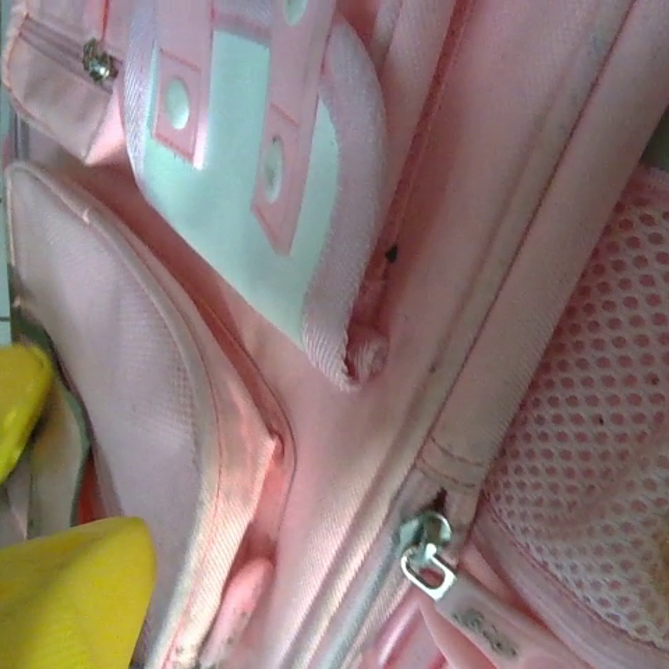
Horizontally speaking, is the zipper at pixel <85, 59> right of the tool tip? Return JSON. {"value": false}
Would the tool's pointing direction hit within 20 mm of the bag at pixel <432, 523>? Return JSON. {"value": true}
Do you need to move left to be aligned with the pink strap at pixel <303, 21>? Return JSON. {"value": true}
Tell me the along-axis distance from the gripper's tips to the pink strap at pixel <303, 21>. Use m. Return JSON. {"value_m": 0.05}
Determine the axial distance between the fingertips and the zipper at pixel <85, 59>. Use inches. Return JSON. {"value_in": 6}
